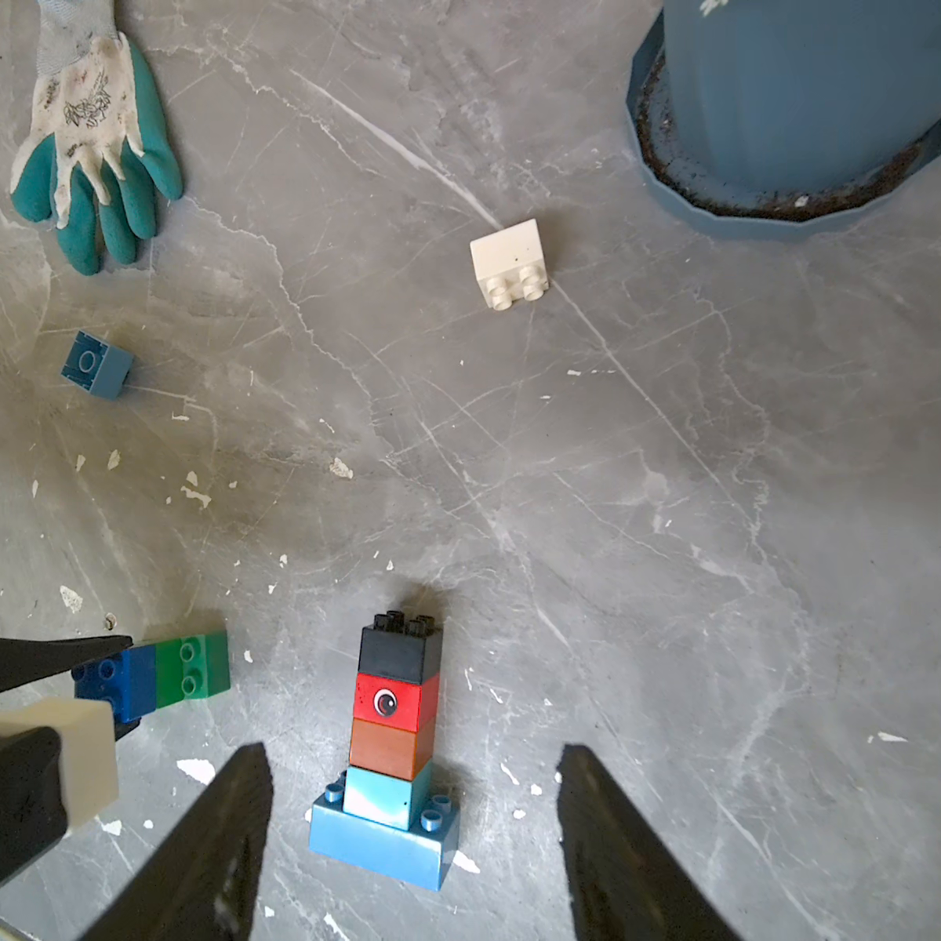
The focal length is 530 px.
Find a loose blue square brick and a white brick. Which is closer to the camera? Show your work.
Loose blue square brick: at (99, 365), depth ≈ 34.3 cm
White brick: at (508, 261), depth ≈ 25.0 cm
Compare the depths: 25.0 < 34.3
Closer: white brick
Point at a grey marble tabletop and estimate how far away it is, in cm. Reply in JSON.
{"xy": [773, 488], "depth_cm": 23.4}
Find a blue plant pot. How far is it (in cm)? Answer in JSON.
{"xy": [814, 122], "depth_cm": 19.1}
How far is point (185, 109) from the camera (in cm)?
37.7
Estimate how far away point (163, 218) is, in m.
0.37
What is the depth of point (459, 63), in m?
0.31
